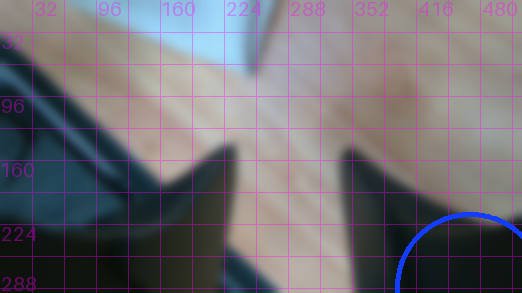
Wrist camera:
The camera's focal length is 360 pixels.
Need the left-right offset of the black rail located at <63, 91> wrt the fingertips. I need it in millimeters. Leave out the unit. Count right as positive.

-174

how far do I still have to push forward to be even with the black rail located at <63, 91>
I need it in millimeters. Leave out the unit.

107

